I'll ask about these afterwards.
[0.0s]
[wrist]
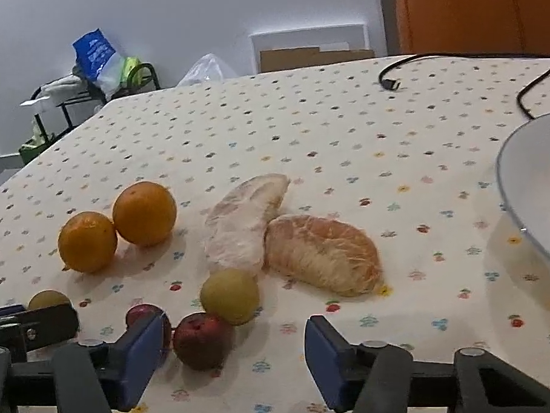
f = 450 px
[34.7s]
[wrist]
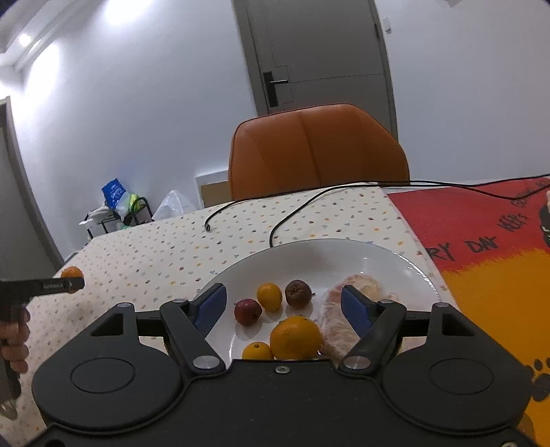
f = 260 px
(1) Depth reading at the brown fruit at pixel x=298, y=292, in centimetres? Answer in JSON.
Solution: {"value_cm": 22.2}
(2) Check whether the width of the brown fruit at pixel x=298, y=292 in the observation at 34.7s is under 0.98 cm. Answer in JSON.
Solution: {"value": false}
